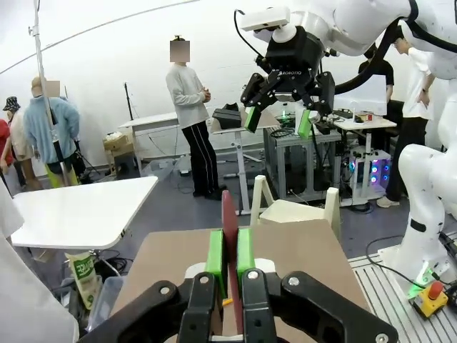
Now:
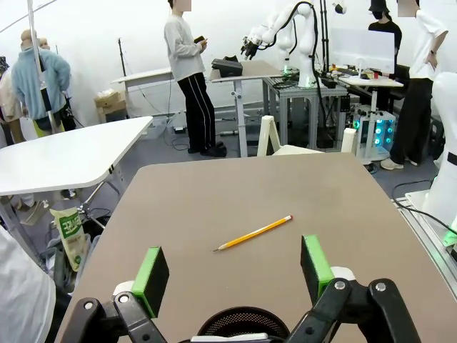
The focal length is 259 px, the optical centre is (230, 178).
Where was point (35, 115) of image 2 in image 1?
[47, 159]
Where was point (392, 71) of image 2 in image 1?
[385, 113]
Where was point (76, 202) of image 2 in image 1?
hidden
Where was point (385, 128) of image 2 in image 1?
[381, 166]
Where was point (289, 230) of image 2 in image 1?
hidden
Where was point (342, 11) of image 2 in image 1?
[336, 54]
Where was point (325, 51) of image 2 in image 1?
hidden
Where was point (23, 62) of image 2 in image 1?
[34, 108]
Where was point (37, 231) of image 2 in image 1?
[50, 268]
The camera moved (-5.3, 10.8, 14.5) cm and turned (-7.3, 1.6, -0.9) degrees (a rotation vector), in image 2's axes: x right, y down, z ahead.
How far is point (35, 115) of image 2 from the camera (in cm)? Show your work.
Same point in image 1: (47, 159)
Lens distortion: too large to triangulate
Depth ~ 187.1 cm
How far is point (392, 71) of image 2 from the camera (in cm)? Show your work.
Same point in image 1: (385, 113)
Lens distortion: too large to triangulate
Depth ~ 182.8 cm
